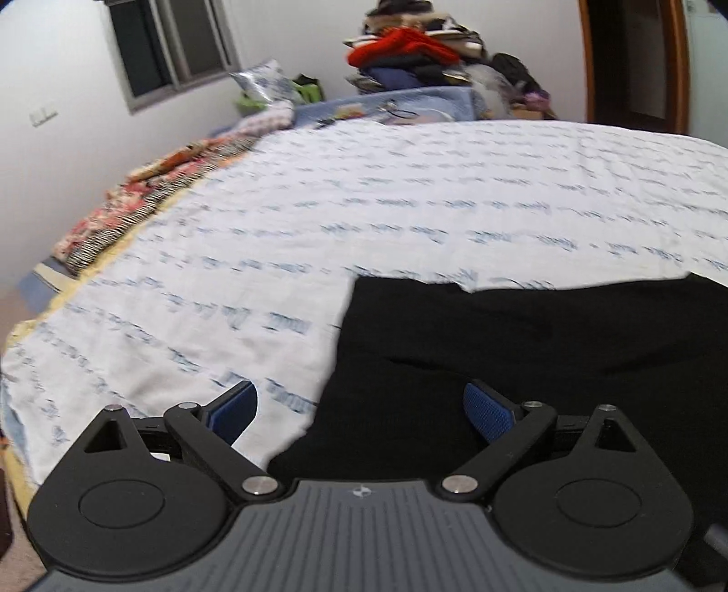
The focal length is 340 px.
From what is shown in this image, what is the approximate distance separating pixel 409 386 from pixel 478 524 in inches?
5.21

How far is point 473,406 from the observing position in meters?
0.125

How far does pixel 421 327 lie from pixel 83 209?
2.204 meters

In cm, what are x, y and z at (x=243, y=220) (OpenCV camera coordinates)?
(-16.8, -11.8, 45.3)

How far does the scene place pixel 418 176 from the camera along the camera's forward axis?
1.455 ft

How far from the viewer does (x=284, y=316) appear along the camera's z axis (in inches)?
10.63

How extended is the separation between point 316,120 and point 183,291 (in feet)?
3.985

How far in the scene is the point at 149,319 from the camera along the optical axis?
30.8 cm

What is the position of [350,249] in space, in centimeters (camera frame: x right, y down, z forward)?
(-1.1, -5.2, 32.7)

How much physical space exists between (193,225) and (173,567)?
1.792ft

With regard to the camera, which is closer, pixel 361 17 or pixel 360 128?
pixel 360 128

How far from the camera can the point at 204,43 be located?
1855mm

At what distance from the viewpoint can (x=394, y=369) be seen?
0.190m

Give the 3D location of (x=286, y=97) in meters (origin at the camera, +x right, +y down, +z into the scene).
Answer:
(-0.576, -1.568, 2.209)

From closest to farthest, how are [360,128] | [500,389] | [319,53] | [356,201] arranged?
[500,389] < [356,201] < [360,128] < [319,53]

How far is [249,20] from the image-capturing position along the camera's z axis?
2.072 metres

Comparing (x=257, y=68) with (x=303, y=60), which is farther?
(x=303, y=60)

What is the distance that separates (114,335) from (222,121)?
2.486 meters

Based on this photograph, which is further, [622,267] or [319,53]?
[319,53]

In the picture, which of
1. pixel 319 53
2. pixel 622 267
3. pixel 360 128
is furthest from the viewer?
pixel 319 53

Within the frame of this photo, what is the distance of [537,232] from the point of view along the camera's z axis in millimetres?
288

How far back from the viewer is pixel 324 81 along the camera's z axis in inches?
99.40

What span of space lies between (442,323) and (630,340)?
128 millimetres
